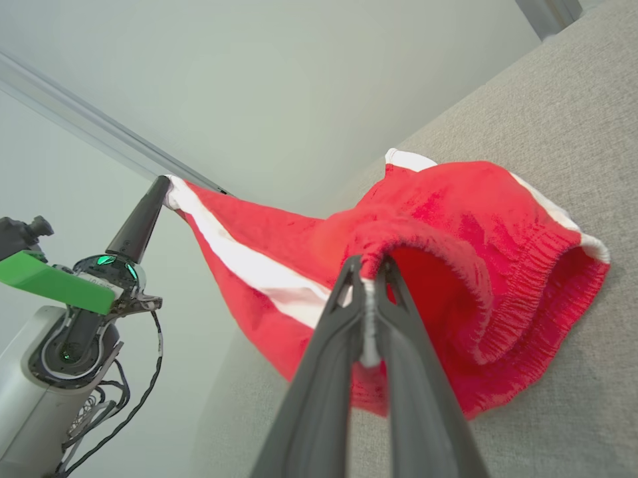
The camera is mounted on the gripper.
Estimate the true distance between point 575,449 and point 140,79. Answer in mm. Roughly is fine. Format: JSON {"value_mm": 1082}
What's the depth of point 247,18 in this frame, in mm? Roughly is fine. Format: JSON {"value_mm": 678}
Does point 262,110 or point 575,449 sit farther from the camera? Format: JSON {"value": "point 262,110"}
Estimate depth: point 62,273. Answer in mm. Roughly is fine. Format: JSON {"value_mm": 243}
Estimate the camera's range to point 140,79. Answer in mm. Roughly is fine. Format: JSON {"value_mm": 897}
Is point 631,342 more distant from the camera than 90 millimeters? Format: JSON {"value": true}
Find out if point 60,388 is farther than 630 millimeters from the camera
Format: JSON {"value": false}
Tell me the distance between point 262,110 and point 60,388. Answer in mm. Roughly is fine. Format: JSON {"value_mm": 738}
